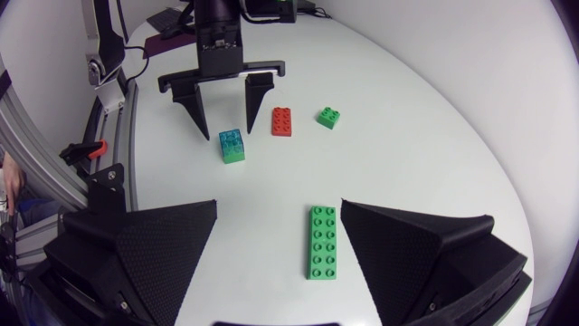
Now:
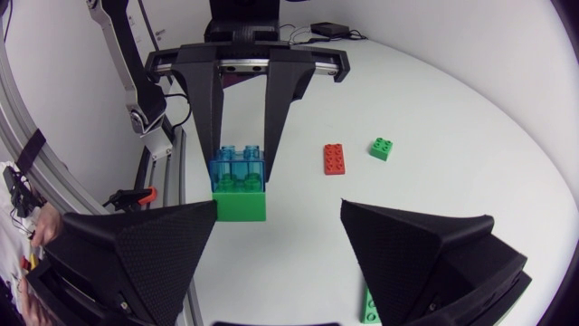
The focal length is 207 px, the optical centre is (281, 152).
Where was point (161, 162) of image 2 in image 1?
[113, 116]
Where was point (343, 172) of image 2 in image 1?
[289, 134]
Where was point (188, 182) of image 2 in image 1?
[137, 137]
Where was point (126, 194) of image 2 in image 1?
[77, 147]
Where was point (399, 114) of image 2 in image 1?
[349, 89]
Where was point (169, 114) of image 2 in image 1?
[125, 66]
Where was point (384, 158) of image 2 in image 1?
[331, 127]
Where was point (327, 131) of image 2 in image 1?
[276, 95]
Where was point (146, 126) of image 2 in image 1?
[102, 77]
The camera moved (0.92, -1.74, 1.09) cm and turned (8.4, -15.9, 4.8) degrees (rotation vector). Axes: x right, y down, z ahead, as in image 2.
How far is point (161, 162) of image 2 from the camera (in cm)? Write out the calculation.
In image 1: (113, 116)
Lens distortion: too large to triangulate
Depth: about 37.2 cm
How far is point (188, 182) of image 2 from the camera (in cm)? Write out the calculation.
In image 1: (137, 137)
Lens distortion: too large to triangulate
Depth: about 37.3 cm
